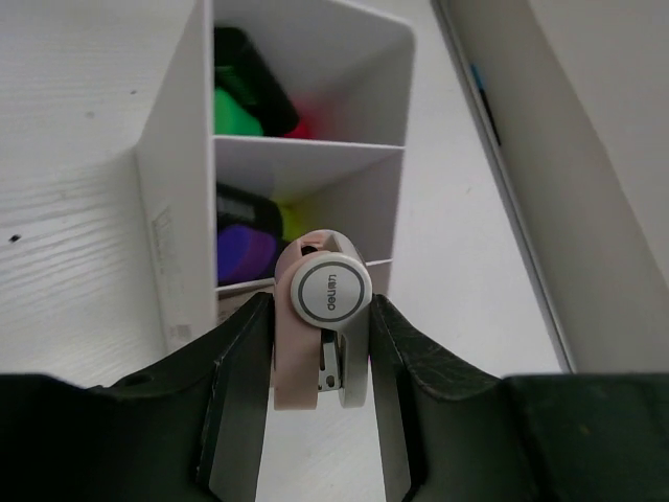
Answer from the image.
camera depth of the purple marker at x=244, y=250:
16.3 cm.
farther item, the white three-compartment plastic box at x=178, y=209 vs the spot at x=47, y=76:
The spot at x=47, y=76.
foreground pick, the spot at x=267, y=169 vs the spot at x=285, y=267:
The spot at x=285, y=267.
camera-to-spot at x=473, y=78 distance:
47.3 cm.
